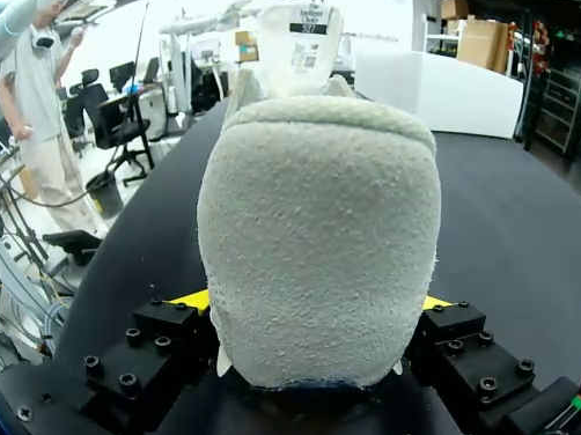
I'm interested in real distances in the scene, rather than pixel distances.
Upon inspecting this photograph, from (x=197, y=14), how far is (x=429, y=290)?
79.27 inches

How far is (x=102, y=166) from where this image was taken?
2020mm

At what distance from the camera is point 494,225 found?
0.174 metres

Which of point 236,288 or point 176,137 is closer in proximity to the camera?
point 236,288

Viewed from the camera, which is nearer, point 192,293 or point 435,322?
point 435,322

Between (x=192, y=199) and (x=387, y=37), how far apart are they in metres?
4.386

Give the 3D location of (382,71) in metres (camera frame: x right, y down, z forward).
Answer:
(0.196, -0.318, 0.437)

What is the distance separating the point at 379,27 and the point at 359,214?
4817mm

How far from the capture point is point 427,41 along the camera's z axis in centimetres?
323.5

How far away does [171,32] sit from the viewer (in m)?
1.281

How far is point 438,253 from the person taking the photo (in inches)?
6.18

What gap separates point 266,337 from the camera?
6.3cm

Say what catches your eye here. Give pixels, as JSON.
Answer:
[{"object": "labelled tongue", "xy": [303, 41]}]

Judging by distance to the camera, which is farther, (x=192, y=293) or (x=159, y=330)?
(x=192, y=293)

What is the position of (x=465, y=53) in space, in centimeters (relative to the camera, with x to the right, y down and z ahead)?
(234.2, -220.7, 211.5)

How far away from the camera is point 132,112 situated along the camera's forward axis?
1797 millimetres

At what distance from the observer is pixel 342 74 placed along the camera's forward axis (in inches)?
52.10

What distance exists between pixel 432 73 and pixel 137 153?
2401mm
